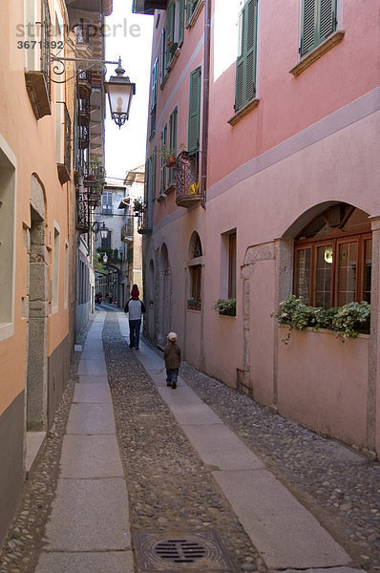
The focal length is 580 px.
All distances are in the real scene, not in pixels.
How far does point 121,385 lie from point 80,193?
7.59 m

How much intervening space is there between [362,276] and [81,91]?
31.9 feet

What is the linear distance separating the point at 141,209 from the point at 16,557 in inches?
708

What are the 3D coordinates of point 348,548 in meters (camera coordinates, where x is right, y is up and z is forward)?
(1.05, -1.74, 3.87)

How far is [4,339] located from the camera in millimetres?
3754

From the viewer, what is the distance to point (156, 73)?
19.3 m

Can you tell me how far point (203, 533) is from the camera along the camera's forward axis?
4141 millimetres

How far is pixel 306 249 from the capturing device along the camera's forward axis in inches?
308

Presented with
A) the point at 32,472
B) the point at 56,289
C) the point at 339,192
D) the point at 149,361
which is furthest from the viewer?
the point at 149,361

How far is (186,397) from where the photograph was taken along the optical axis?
9461mm

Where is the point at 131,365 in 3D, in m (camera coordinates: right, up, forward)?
(-1.36, -1.82, 13.52)

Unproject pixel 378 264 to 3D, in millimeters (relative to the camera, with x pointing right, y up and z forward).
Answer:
(1839, 219, 5695)

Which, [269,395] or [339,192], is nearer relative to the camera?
[339,192]

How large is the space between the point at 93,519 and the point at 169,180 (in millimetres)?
12537

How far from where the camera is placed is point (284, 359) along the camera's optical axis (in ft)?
25.9

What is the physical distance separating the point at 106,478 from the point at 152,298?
47.4 ft

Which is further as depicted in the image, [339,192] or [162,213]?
[162,213]

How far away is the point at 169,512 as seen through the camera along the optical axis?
454 centimetres

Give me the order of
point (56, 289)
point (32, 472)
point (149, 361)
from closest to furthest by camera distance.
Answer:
point (32, 472)
point (56, 289)
point (149, 361)

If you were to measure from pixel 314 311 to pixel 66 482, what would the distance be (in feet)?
11.3

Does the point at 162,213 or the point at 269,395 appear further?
the point at 162,213

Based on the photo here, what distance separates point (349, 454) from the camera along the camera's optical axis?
19.4 ft

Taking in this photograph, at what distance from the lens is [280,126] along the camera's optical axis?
321 inches
